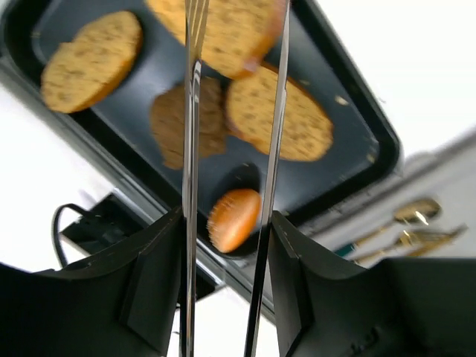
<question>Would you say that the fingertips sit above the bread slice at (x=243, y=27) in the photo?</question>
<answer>no</answer>
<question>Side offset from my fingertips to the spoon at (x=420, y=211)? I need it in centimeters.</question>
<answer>right 21</answer>
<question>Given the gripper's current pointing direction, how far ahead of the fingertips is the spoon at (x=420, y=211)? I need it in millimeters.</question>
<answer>96</answer>
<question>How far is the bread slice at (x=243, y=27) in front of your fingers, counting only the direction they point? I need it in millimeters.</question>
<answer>147</answer>
